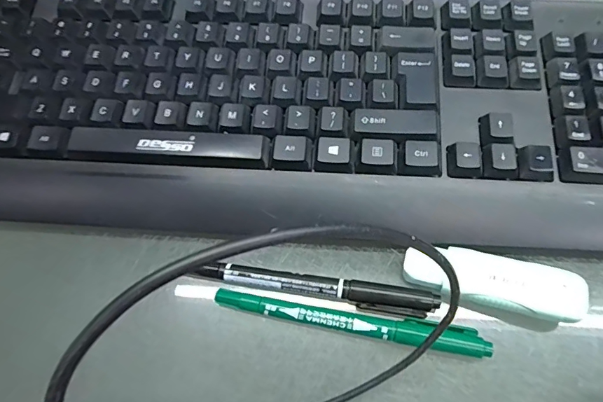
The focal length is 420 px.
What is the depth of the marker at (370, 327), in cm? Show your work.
Edges: (214, 299), (492, 345)
Physical size across the view ≈ 14.2 cm
Size in pixels = √((492 − 214)² + (345 − 299)²) = 282 px
Depth = focal length × physical size ÷ size in pixels = 420 × 14.2 ÷ 282 = 21.1 cm
